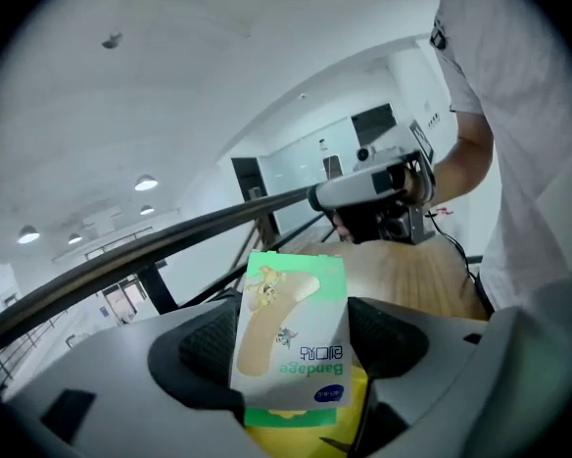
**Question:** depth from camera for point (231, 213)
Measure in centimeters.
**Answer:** 50.9cm

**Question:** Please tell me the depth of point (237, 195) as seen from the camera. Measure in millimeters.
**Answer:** 4572mm

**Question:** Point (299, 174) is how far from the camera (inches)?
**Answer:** 205.8in

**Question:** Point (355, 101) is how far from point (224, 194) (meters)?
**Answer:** 4.740m

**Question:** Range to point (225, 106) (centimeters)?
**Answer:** 258.0cm

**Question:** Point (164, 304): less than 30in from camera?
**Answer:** Yes

